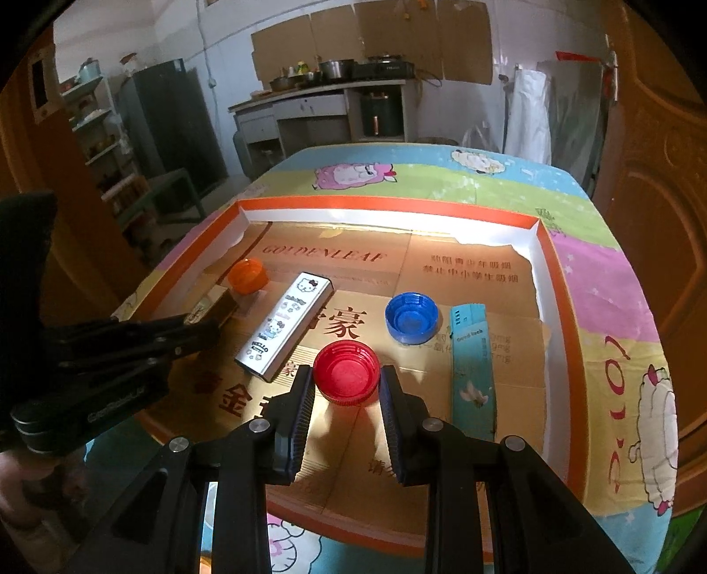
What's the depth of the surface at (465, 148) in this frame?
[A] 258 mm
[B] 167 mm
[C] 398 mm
C
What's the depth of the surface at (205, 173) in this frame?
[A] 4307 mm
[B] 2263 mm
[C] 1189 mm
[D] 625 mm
B
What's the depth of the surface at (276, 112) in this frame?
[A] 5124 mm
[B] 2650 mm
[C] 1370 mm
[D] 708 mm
C
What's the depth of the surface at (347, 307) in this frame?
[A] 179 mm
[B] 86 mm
A
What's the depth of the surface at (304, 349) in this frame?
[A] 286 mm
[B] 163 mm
B
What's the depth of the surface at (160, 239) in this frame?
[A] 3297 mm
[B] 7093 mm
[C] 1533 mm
C
